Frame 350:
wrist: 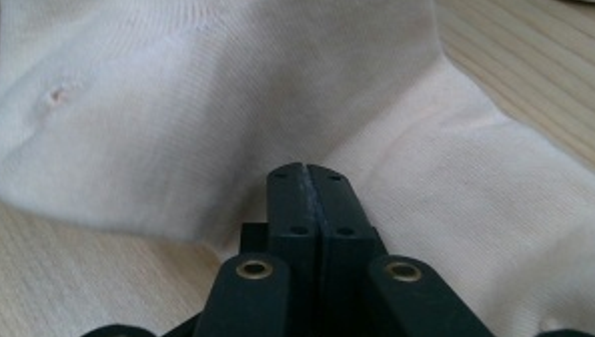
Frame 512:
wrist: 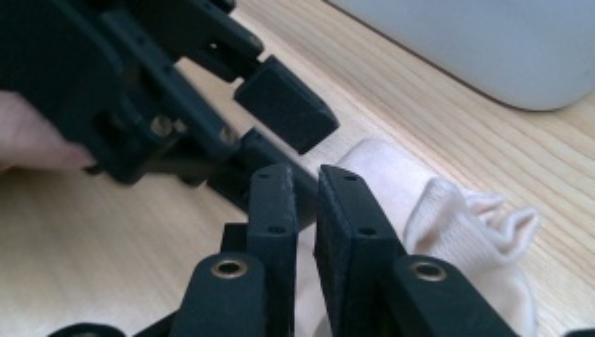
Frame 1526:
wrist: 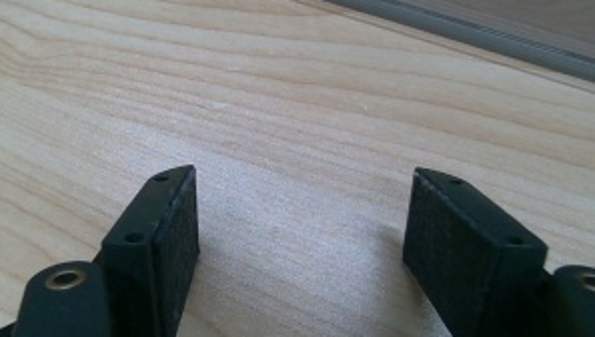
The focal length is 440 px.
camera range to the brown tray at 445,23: 150 mm
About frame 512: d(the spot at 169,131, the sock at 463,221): 92 mm
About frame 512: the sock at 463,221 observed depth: 137 mm
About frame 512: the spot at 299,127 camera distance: 182 mm
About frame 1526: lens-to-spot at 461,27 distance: 149 mm
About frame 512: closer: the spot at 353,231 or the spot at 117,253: The spot at 353,231
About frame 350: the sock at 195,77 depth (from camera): 77 mm
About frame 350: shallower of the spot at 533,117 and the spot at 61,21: The spot at 61,21
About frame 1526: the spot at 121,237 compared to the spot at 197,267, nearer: The spot at 121,237
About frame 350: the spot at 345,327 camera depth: 75 mm
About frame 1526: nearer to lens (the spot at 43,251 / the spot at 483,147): The spot at 43,251
